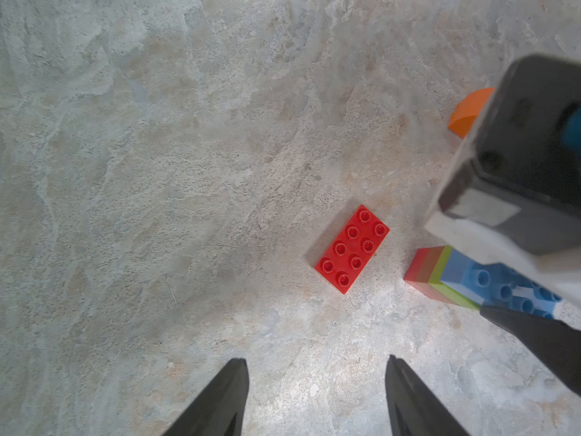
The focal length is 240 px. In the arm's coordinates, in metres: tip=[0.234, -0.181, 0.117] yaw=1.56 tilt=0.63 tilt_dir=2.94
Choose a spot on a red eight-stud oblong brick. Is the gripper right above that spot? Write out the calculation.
Red eight-stud oblong brick: at (351, 249)
Going straight down, the gripper lands at: (300, 315)
Offset right in the picture ≈ 0.037 m
Offset up in the picture ≈ 0.049 m
Picture right, in the arm's axes = (cos(yaw), sin(yaw)) = (cos(1.56), sin(1.56)) = (0.011, 1.000)
Picture up, in the arm's axes = (-sin(yaw), cos(yaw)) = (-1.000, 0.011)
Move = offset right * picture right + offset up * picture up = 0.037 * (0.011, 1.000) + 0.049 * (-1.000, 0.011) = (-0.049, 0.038) m
Target = tip + move = (0.234, -0.181) + (-0.049, 0.038) = (0.185, -0.143) m
Length of the move = sqrt((-0.049)^2 + 0.038^2) = 0.062 m
Lined up (within 0.02 m)? 0.062 >= 0.02, so no
